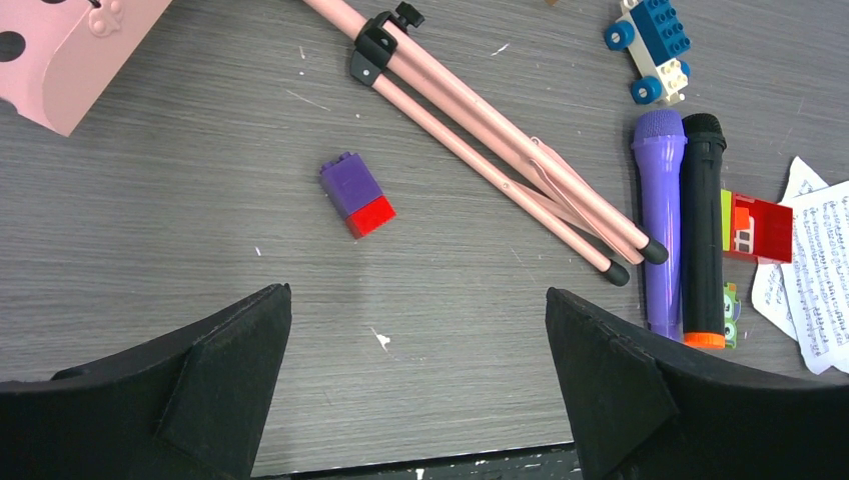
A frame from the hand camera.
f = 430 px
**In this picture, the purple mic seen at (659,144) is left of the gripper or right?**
Right

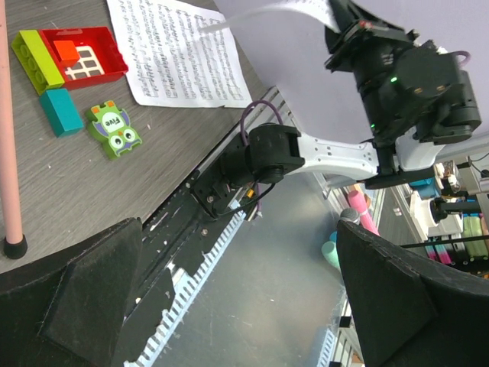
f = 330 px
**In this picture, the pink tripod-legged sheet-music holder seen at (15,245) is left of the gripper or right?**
Left

